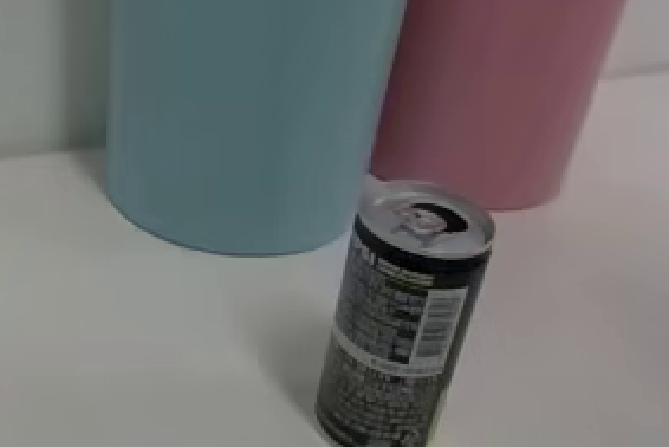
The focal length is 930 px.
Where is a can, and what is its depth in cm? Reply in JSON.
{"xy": [400, 318], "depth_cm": 34.2}
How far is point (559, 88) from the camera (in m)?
0.547
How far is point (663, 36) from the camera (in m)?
0.819
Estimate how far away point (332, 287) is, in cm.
48.7
